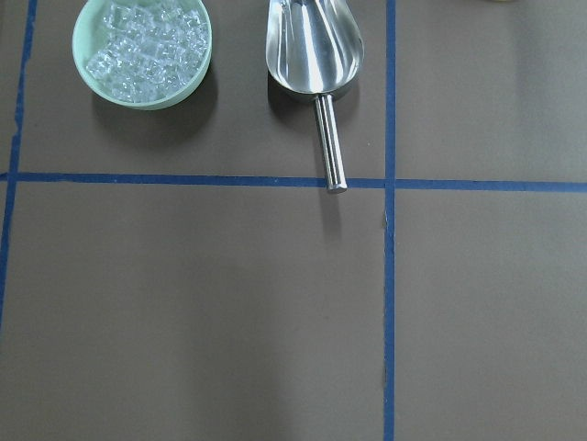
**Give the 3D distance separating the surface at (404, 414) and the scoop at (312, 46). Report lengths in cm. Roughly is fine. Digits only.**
38

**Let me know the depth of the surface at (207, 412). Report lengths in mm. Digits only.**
419

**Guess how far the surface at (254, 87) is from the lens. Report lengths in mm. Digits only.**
455

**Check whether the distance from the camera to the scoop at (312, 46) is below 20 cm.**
no

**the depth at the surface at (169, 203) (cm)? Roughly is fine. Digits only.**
44

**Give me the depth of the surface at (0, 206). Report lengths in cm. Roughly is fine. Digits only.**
45

